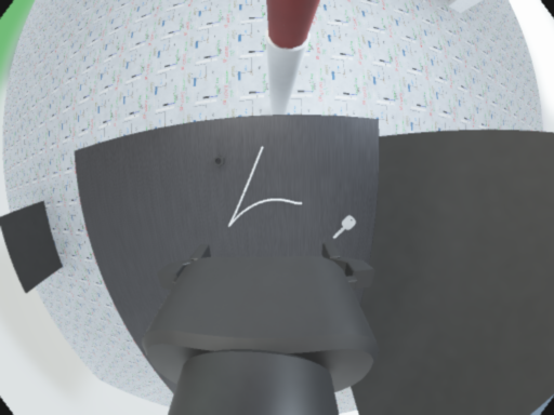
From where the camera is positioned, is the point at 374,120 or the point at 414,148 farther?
the point at 414,148

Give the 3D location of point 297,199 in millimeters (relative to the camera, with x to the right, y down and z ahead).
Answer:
(41, -16, 421)

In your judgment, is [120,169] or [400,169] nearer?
[120,169]

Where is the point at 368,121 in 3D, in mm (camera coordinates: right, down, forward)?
(190, -179, 380)

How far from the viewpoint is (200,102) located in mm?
1206

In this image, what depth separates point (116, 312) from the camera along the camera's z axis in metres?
1.694

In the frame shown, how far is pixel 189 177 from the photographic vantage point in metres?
0.405

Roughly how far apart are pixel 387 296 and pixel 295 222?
0.701m

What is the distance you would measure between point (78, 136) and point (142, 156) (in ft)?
5.868

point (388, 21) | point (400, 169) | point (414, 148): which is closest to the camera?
point (414, 148)

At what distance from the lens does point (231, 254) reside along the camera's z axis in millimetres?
450

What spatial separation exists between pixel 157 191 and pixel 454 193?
759 millimetres

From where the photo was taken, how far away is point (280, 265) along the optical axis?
105 mm

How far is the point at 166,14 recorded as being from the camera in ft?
3.206

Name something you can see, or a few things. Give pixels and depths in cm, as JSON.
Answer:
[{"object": "key", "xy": [345, 225], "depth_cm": 43.4}]

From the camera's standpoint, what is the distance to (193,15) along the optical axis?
1.006 metres

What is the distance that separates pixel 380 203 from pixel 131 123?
1.729 metres

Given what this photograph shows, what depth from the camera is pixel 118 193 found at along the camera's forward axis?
40.9 centimetres
